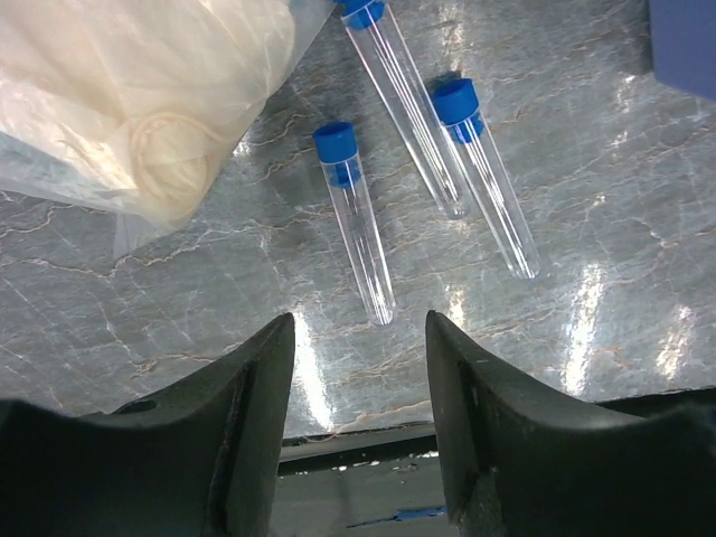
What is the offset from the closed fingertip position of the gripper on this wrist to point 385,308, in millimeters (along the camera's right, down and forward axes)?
(11, -2, 39)

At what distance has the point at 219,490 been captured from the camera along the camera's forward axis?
0.07 m

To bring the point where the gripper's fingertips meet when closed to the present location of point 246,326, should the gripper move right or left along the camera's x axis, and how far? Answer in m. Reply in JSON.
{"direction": "left", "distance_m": 0.048}

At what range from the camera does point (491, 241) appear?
0.569ft

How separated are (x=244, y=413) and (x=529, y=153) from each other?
0.13 metres

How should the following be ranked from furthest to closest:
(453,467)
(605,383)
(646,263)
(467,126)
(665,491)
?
(605,383) → (646,263) → (467,126) → (453,467) → (665,491)

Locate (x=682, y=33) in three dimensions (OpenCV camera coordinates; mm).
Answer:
(87, -65, 119)

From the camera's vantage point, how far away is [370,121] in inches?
5.63

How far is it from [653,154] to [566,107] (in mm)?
42

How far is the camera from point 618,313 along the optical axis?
202mm

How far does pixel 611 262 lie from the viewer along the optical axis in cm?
18.5

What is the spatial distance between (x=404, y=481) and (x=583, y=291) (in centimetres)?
15.5

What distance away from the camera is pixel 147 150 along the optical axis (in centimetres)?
11.3

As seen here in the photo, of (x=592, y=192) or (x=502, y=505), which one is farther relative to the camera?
(x=592, y=192)

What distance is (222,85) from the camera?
0.387 feet

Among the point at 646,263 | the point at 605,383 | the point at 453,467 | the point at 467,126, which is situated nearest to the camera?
the point at 453,467

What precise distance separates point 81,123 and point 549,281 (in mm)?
175

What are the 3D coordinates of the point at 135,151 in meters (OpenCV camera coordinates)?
(-0.059, -0.031, 0.112)

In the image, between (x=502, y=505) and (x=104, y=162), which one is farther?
(x=104, y=162)

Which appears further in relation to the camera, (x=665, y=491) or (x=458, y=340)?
(x=458, y=340)

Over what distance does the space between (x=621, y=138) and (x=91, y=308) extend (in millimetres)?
211

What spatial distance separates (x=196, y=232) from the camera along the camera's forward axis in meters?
0.16

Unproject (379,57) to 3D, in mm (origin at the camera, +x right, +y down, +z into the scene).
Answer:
(5, -65, 132)

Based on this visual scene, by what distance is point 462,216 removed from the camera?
0.544 ft

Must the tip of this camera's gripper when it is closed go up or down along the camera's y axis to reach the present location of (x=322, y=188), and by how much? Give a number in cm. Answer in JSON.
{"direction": "up", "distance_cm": 4.8}

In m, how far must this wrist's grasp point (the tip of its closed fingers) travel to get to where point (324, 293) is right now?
0.04

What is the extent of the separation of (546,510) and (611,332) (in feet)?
0.58
